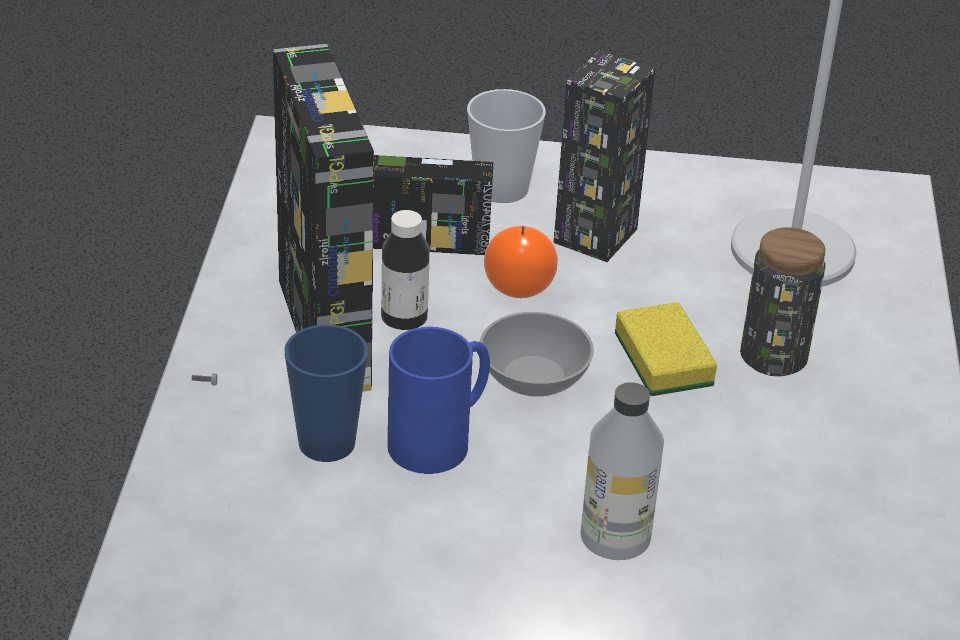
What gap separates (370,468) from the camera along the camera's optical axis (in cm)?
181.3

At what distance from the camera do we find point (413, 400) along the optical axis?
1.758 metres

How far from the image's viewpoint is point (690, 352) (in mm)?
1924

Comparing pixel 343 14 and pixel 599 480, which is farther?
pixel 343 14

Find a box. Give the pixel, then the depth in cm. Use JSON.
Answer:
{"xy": [323, 196], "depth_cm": 174.3}

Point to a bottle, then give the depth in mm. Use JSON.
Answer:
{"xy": [622, 477], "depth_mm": 1670}

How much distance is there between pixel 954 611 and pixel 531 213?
68.9 cm

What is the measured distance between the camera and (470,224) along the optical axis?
206.2 cm

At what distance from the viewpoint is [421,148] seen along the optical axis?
7.374 ft

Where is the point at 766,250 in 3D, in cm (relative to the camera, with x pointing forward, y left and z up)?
(187.1, -27.7, 6.7)

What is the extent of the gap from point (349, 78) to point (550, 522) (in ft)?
7.071

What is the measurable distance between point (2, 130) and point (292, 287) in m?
1.816

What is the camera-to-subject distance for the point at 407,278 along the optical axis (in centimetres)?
193.9

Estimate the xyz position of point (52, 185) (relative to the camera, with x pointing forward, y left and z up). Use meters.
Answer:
(3.460, 0.764, 0.240)

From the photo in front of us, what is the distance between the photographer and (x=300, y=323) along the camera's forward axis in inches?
76.00

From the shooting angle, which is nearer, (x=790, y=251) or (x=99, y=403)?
(x=790, y=251)

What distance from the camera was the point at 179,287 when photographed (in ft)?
10.632

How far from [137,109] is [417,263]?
1.868m
